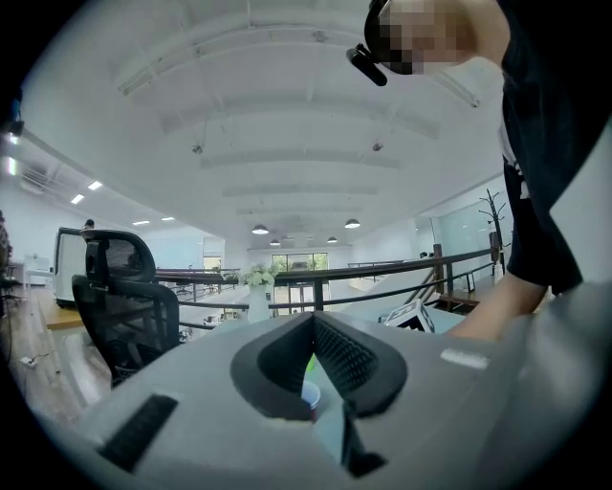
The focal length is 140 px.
The actual distance between the spot at (234, 185) and the spot at (357, 174) is close to 372 cm.
Of the pair the spot at (294, 183) and the spot at (340, 278), the one farther out is the spot at (294, 183).
The spot at (236, 150) and the spot at (294, 183) sit about 190 cm from each other.
